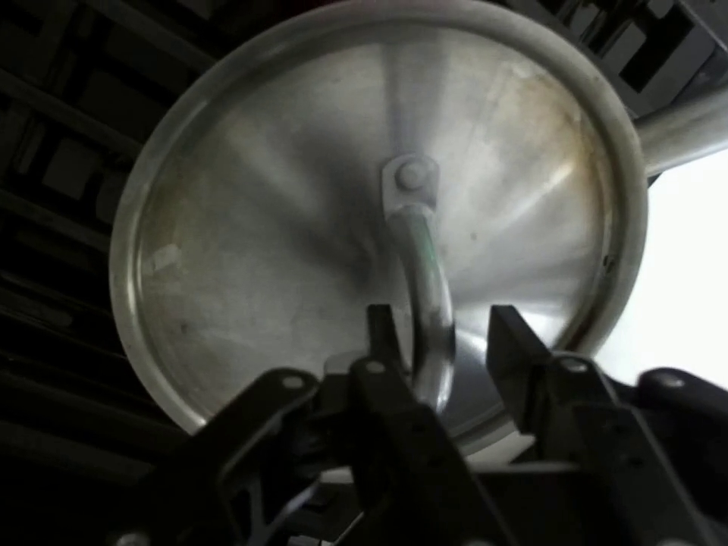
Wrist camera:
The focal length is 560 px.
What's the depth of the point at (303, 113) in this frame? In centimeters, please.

16.6

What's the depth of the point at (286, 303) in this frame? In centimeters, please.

18.6

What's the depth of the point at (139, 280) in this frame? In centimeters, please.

17.9

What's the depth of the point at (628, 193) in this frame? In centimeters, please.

19.1

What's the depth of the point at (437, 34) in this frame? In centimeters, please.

16.2

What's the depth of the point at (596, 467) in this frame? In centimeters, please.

8.8

